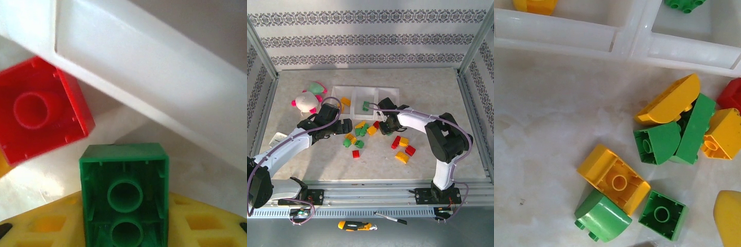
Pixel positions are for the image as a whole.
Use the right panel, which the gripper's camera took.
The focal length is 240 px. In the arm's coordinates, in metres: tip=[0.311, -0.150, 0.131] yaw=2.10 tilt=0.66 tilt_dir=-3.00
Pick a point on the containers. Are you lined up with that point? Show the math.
Containers: pixel (564, 30)
Where the gripper would land if lowered straight down: (559, 173)
Offset right in the image ≈ -0.005 m (measured in the arm's xy plane; from this camera angle, the point appears right of the landing spot)
Offset up in the image ≈ 0.111 m
Image right, in the arm's axes = (cos(yaw), sin(yaw)) = (cos(2.10), sin(2.10)) = (-0.505, 0.863)
Image up, in the arm's axes = (-sin(yaw), cos(yaw)) = (-0.863, -0.505)
Move = offset right × image right + offset up × image up = -0.005 × (-0.505, 0.863) + 0.111 × (-0.863, -0.505) = (-0.093, -0.060) m
Target = tip + move = (0.311, -0.150) + (-0.093, -0.060) = (0.218, -0.210) m
Distance to move = √((-0.093)² + (-0.060)²) = 0.111 m
Lined up (within 0.02 m)? 0.111 ≥ 0.02, so no
